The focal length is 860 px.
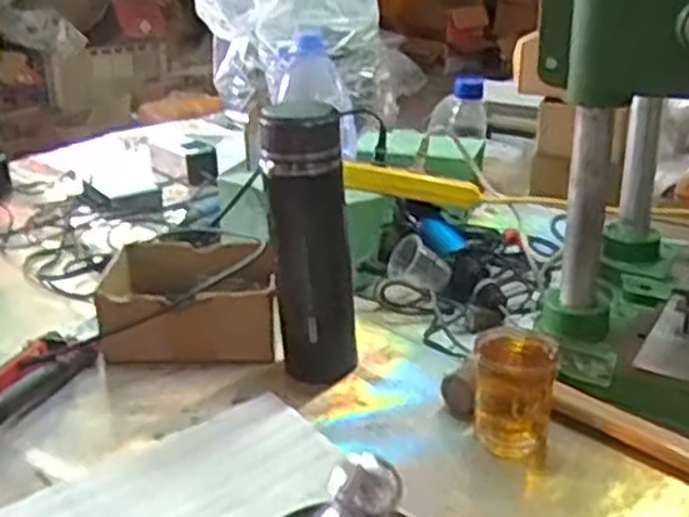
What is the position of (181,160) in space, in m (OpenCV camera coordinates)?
(-0.242, -0.145, 1.279)

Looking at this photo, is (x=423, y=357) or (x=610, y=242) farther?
(x=610, y=242)

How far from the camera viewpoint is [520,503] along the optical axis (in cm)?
59.1

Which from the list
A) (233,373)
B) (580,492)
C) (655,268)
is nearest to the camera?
(580,492)

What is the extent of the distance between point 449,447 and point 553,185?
0.59m

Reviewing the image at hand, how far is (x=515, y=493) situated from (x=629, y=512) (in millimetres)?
76

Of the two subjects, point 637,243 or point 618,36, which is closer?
point 618,36

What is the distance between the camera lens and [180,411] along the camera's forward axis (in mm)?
696

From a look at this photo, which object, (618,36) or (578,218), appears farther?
(578,218)

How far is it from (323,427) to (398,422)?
0.06 metres

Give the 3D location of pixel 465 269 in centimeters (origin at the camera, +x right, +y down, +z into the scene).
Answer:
(12.4, 1.2, 88.0)

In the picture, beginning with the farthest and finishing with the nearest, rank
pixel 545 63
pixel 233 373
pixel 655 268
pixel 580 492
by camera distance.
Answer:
pixel 655 268, pixel 233 373, pixel 545 63, pixel 580 492

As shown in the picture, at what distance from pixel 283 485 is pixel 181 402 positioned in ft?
0.51

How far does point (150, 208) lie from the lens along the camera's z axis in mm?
1158

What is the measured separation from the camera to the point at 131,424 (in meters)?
0.68

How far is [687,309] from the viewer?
71.6 cm

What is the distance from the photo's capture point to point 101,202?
44.46 inches

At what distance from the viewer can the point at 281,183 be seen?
66.5 centimetres

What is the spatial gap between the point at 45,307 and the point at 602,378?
1.791ft

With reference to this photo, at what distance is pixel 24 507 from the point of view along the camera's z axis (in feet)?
1.87

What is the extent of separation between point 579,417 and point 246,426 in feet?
0.84

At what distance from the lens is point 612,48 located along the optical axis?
2.103 feet

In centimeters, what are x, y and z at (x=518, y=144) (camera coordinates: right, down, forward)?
(51.1, -33.4, 252.3)
